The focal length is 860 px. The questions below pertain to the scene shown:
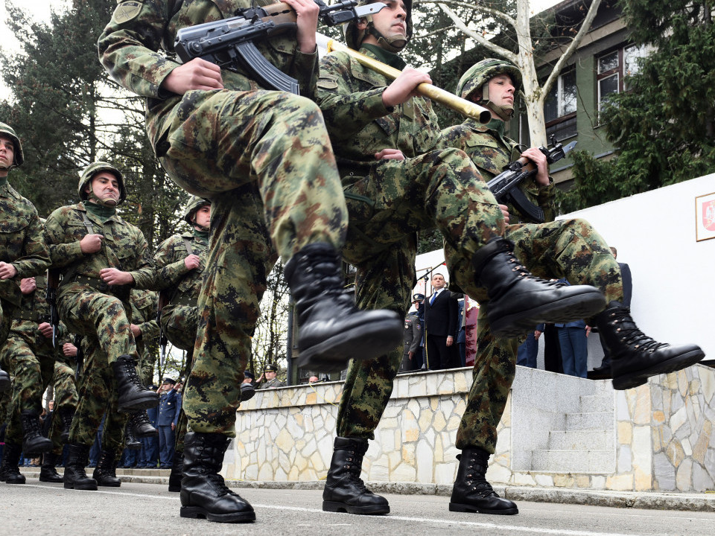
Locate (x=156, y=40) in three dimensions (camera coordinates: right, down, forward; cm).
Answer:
(-79, -89, 337)

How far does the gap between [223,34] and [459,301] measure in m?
8.95

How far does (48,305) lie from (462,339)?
543 cm

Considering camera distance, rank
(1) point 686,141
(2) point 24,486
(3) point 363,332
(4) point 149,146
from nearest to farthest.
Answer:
(3) point 363,332
(2) point 24,486
(1) point 686,141
(4) point 149,146

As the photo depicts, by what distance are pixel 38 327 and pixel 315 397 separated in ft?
11.9

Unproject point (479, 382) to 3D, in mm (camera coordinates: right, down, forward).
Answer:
(559, 525, 3952)

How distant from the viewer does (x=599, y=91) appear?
20.0m

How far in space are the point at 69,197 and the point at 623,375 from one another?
2117 cm

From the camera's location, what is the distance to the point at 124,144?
22.5 m

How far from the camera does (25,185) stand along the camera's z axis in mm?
21868

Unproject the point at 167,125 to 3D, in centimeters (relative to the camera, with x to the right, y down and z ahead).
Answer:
(-66, -49, 297)

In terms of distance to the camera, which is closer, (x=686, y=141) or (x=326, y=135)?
(x=326, y=135)

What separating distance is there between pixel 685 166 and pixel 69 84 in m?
16.0

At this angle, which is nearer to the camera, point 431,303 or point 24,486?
point 24,486

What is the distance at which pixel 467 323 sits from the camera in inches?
445

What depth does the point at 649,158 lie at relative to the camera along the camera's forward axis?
561 inches

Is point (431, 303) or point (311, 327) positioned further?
point (431, 303)

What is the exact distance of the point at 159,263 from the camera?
7.88 m

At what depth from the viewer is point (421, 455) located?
8.69m

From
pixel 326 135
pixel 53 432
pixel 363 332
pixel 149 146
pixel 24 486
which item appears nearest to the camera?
pixel 363 332

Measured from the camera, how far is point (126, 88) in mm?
3195

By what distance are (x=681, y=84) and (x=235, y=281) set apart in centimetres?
1241

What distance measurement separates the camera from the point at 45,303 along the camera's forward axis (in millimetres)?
7943
